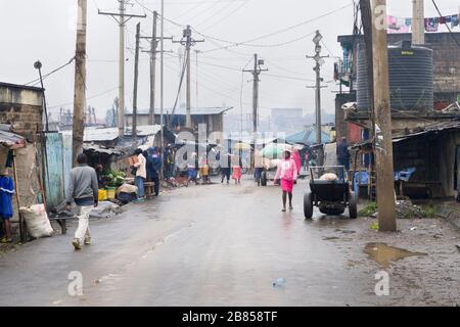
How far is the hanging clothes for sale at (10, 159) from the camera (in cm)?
1391.4
